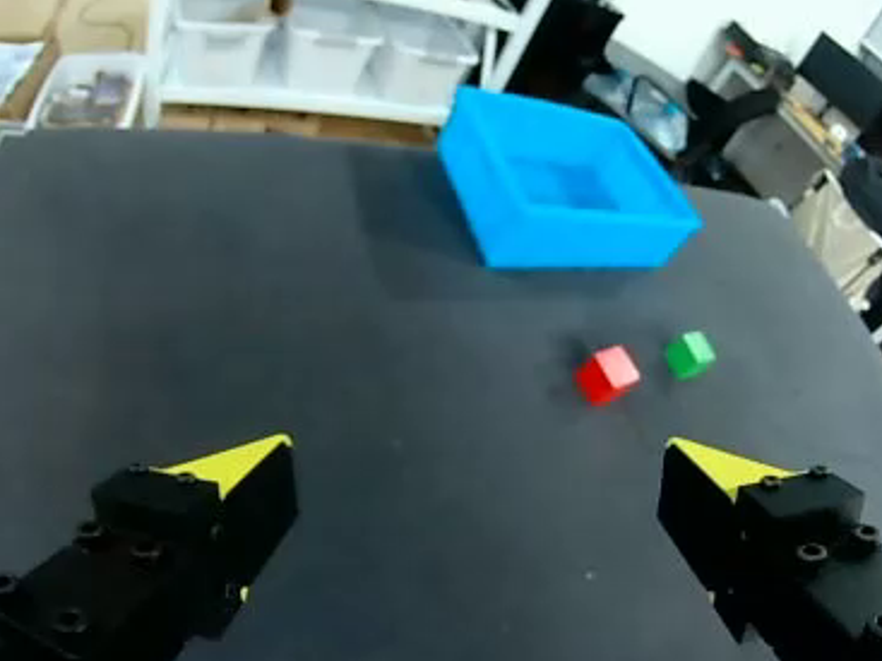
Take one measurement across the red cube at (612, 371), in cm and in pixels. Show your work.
True span ≈ 4.5 cm
Edge pixels: (579, 388), (632, 361)
Span in pixels = √((632 − 579)² + (388 − 361)²) = 59 px
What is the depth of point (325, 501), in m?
0.24
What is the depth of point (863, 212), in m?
1.56
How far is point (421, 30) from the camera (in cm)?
162.7
